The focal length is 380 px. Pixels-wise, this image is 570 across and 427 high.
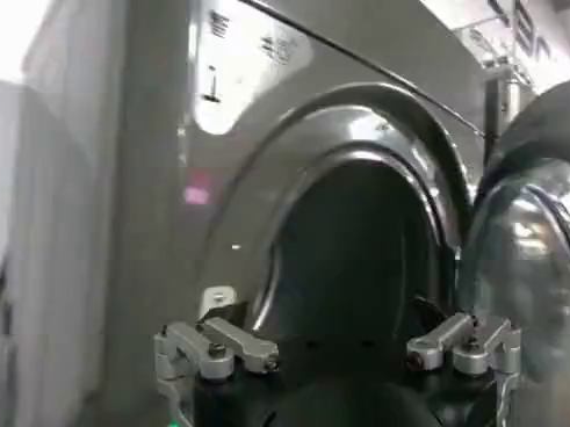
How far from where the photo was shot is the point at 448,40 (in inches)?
24.37

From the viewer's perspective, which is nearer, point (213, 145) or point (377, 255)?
point (213, 145)

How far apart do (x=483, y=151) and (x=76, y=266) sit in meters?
0.680

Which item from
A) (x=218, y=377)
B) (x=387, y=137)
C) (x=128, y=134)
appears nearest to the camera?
(x=218, y=377)

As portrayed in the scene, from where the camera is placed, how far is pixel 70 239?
14.65 inches

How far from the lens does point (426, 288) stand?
0.606 meters

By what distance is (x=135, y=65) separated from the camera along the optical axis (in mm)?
327

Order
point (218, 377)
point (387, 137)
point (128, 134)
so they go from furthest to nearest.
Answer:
point (387, 137) → point (128, 134) → point (218, 377)

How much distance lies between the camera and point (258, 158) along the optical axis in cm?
38.2

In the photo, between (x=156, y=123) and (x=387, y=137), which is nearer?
(x=156, y=123)

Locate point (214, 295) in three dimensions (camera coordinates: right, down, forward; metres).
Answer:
(-0.063, 0.074, 0.352)

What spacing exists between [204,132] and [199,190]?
0.052 meters

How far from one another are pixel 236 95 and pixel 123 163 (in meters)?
0.117

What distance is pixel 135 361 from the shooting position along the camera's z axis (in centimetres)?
31.9

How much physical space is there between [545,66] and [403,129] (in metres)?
4.576

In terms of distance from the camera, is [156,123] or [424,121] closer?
[156,123]

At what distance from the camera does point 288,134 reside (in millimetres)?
410

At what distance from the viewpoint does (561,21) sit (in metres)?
4.435

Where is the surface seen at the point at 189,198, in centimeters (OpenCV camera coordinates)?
(-8.1, -1.2, 33.8)

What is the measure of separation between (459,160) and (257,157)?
0.395 metres

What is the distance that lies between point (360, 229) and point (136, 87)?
319 millimetres

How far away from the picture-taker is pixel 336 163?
1.550ft

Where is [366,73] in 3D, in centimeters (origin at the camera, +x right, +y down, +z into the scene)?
(10.3, -17.6, 47.8)
